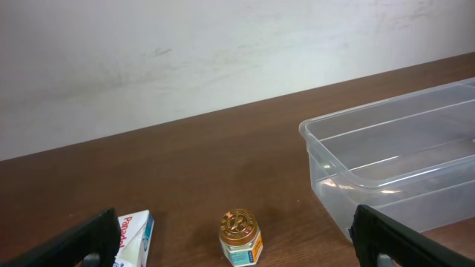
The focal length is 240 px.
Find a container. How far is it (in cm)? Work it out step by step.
Position in the image: (240, 231)
Opposite edges: (220, 241), (260, 234)
Span in the image = √((260 − 220)² + (241 − 234)²) = 41 px
True span ≈ 4.0 cm
Distance from the camera = focal length × true span / span in the image = 240 × 4.0 / 41 = 23.4 cm
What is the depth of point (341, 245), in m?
0.258
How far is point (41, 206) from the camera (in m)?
0.405
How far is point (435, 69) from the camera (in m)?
0.632
